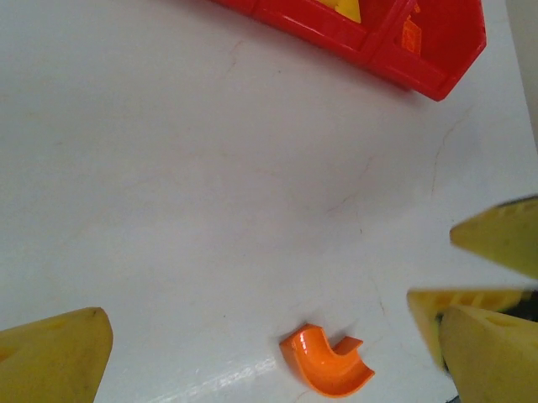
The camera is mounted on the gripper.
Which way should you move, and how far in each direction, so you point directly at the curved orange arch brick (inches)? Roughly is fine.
Right: 2 inches, down: 6 inches.
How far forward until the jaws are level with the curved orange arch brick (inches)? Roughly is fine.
4 inches.
